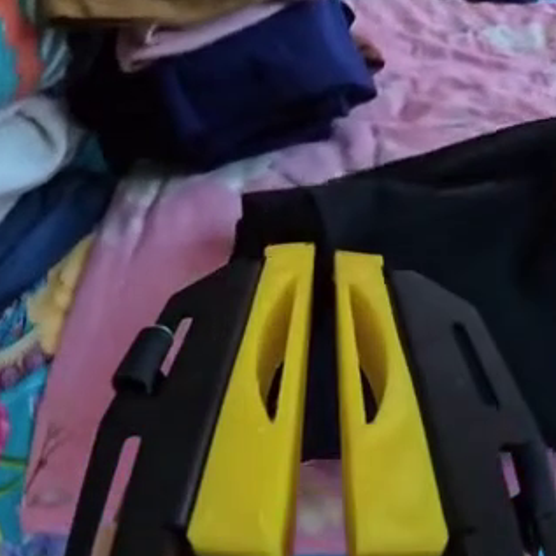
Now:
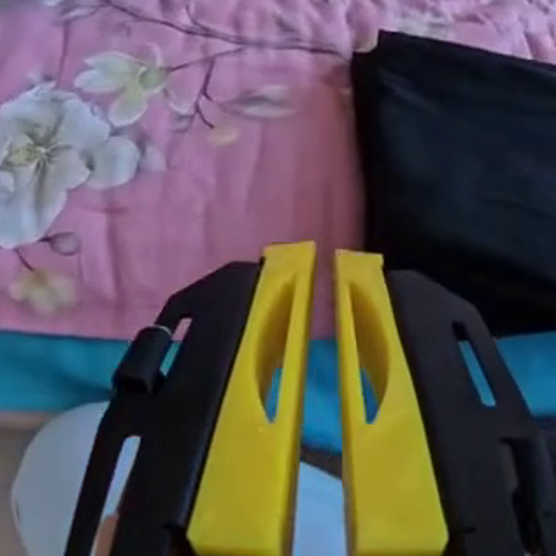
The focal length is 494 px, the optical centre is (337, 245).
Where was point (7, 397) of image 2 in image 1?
out of view
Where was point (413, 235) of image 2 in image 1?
out of view
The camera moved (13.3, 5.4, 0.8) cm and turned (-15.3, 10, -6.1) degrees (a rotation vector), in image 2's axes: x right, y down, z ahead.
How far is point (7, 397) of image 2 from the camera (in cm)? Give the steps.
Match in image 1: out of view, so can't triangulate
Depth by eye: about 35.9 cm
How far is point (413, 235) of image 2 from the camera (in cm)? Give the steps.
Match in image 1: out of view, so can't triangulate
Depth by eye: about 37.4 cm
